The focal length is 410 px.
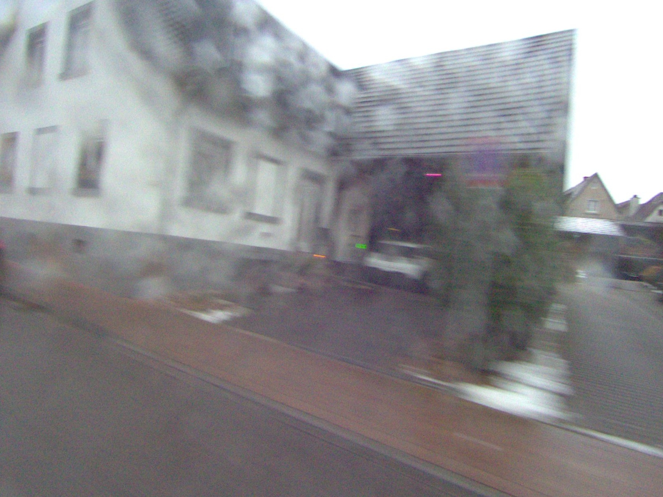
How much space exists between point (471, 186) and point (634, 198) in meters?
58.0

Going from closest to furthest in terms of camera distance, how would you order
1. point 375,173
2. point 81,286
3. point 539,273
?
point 539,273, point 81,286, point 375,173

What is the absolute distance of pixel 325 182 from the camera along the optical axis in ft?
42.5

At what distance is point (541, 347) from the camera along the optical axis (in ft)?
20.3

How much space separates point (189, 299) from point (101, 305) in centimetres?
160

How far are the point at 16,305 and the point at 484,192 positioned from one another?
7749 mm

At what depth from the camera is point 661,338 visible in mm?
10164

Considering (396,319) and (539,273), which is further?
(396,319)

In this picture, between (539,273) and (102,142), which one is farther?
(102,142)

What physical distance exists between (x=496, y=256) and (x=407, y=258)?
7.64 m

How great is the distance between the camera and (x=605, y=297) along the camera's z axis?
18.2 metres

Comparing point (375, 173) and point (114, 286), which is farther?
point (375, 173)

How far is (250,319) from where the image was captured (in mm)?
7697

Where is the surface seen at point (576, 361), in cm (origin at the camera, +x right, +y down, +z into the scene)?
(415, 184, 676)

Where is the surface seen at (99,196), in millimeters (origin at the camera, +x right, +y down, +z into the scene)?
(-5111, -1110, 9205)

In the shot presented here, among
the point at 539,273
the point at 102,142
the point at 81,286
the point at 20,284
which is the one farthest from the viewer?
the point at 102,142

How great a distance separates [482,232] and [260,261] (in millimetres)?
7224

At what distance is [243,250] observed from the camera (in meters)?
10.3

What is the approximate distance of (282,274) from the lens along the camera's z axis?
37.6 ft

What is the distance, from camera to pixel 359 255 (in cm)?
1492

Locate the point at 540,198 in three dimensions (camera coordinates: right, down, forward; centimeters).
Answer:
(252, -58, 488)

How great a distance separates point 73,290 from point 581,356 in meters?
9.80

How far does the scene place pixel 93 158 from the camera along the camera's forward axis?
989cm
